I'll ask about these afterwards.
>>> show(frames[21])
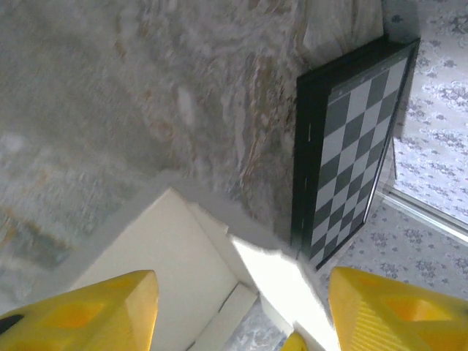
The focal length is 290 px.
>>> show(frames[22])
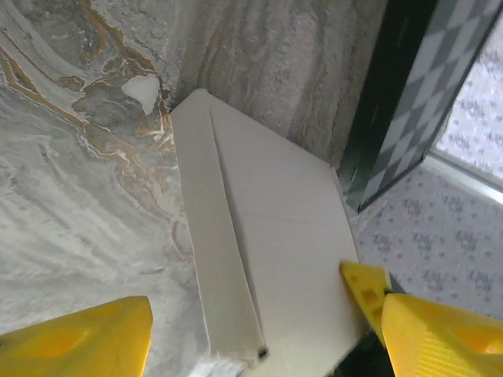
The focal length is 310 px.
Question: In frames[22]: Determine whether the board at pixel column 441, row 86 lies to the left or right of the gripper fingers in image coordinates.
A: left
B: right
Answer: B: right

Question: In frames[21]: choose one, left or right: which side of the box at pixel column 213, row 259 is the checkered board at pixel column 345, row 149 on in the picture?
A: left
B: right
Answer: B: right

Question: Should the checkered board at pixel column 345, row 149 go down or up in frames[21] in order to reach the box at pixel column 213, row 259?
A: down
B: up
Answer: A: down

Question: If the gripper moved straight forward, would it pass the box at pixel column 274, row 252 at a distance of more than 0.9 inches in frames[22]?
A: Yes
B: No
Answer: A: Yes

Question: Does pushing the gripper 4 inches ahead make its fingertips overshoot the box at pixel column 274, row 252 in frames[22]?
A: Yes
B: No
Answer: A: Yes

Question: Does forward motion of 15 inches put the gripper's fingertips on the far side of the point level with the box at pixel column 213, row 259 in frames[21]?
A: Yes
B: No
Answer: A: Yes

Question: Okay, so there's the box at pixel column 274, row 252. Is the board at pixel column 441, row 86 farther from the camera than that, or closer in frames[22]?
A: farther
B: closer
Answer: A: farther

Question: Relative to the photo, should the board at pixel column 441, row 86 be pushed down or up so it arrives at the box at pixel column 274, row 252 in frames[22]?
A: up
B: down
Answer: B: down

